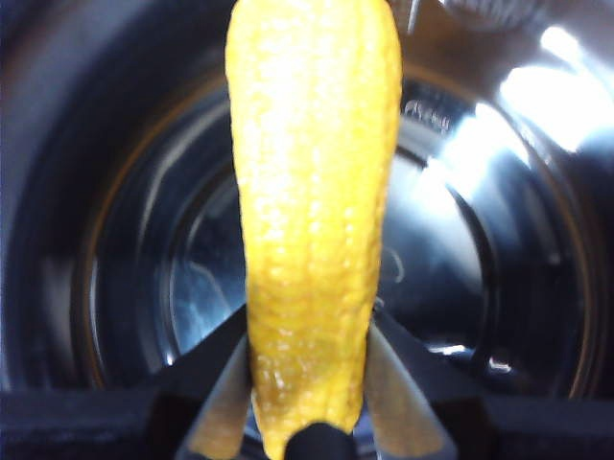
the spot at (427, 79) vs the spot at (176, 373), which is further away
the spot at (427, 79)
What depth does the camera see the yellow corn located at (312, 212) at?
0.097 m
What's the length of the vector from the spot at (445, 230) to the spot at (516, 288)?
0.034 m
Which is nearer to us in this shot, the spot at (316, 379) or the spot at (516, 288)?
the spot at (316, 379)
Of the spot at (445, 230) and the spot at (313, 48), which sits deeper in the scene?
the spot at (445, 230)
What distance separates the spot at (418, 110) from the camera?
0.155 m
